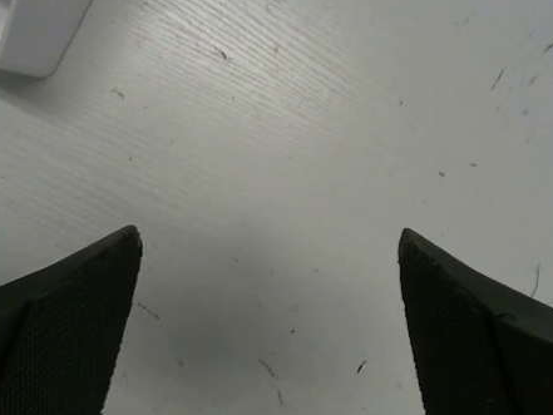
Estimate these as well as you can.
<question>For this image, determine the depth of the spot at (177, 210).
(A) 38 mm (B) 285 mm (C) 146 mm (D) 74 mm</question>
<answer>B</answer>
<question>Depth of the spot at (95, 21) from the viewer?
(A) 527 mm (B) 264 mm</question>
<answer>B</answer>
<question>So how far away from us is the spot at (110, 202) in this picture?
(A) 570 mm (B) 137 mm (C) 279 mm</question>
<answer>C</answer>
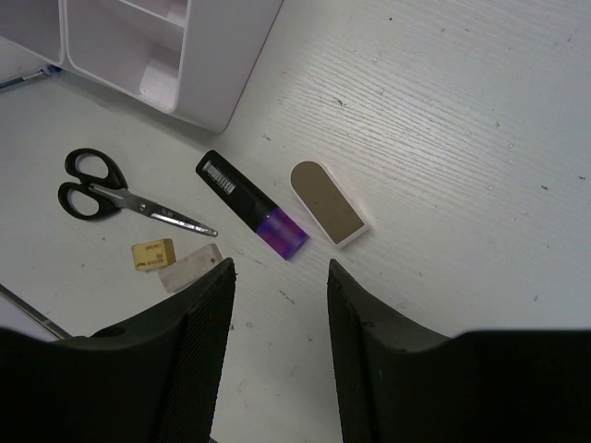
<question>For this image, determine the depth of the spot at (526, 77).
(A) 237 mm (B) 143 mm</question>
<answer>A</answer>
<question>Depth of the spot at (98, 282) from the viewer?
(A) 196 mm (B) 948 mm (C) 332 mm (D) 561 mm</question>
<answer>C</answer>
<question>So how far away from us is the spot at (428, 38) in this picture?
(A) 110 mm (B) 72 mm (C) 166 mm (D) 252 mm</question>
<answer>D</answer>
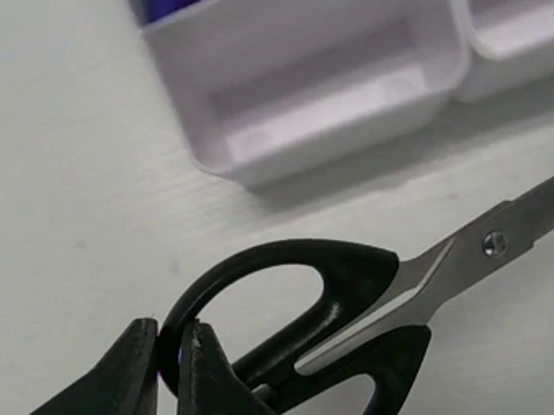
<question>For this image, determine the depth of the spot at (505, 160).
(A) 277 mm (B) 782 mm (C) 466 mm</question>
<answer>A</answer>
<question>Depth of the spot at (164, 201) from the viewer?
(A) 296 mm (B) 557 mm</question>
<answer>A</answer>
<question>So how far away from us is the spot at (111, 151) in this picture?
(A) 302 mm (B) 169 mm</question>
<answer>A</answer>
